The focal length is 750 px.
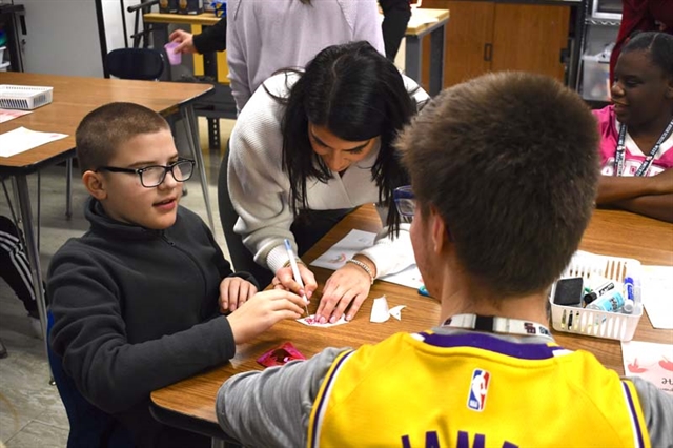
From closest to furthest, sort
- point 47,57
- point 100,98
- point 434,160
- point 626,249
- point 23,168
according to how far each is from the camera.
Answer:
point 434,160, point 626,249, point 23,168, point 100,98, point 47,57

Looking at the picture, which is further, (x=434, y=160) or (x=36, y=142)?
(x=36, y=142)

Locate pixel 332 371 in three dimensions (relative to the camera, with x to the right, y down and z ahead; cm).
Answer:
(0, 17, 86)

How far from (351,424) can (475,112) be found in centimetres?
36

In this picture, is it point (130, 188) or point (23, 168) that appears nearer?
point (130, 188)

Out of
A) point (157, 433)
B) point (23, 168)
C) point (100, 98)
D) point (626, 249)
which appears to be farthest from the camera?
point (100, 98)

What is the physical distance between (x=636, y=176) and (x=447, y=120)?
1393mm

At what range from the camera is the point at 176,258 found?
1.52 meters

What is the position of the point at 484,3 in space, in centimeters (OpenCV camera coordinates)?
(110, -165, 563)

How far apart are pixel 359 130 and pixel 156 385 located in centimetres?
63

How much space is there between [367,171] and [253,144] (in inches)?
11.0

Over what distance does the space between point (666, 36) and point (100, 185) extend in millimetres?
1584

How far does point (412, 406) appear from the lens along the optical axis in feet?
2.56

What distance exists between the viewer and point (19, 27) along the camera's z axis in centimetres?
529

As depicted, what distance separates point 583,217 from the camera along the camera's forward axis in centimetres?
81

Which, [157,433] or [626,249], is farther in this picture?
[626,249]

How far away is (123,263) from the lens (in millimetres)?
1424

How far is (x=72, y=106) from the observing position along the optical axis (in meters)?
3.22

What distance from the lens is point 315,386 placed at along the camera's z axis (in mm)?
872

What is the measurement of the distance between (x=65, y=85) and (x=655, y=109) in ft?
8.81

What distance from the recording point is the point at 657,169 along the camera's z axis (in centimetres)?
205

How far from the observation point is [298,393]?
89cm

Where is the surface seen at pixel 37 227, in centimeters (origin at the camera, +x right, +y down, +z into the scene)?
(-152, 2, 381)
